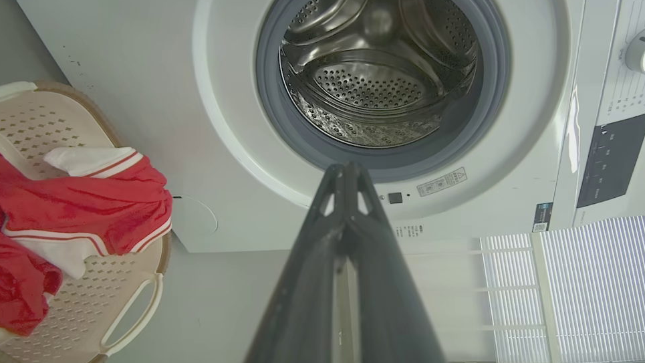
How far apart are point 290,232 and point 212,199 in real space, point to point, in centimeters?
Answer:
15.5 cm
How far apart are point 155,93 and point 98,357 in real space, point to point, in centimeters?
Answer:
34.6 cm
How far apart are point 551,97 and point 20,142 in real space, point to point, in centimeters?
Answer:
70.1 cm
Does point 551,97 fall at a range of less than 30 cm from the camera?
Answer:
nope
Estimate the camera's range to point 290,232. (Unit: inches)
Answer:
25.4 in
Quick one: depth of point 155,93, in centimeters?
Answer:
49.6 cm
